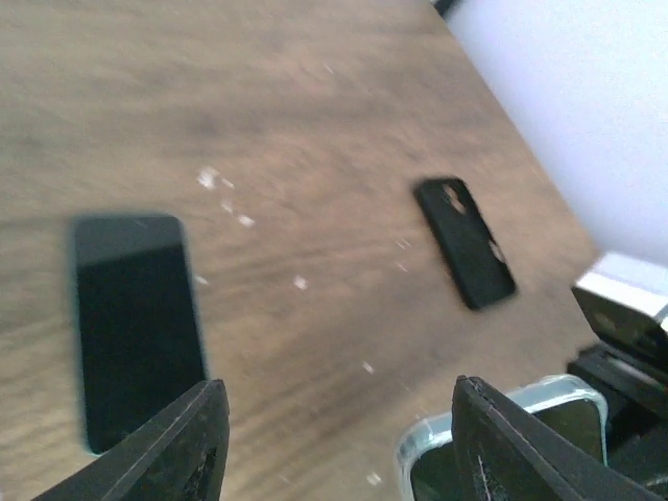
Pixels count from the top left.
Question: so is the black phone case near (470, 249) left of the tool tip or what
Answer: No.

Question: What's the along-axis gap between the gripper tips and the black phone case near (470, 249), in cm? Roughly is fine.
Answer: ~33 centimeters.

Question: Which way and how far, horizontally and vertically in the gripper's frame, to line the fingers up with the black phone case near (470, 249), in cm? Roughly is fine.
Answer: Right by 14 centimeters / down by 11 centimeters.

